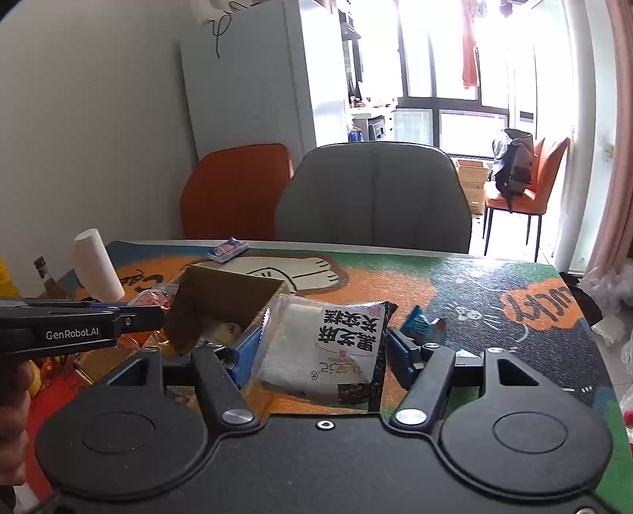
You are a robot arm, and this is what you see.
Q: Which sits in front relative to the camera, the box at pixel <222, 293> or pixel <518, 376>? Tell me briefly. Don't guess: give NOT_FOUND if it isn't shown.
A: Pixel <518, 376> is closer.
Q: Where in the image do you see a blue snack packet, and how far from the camera (in m)? Don't guess: give NOT_FOUND if it isn't shown.
A: <423, 322>, 0.319 m
Q: Give the depth of pixel <319, 272> relative to the camera. Report lengths in m. Tell me briefly.
A: It's 0.490 m away.
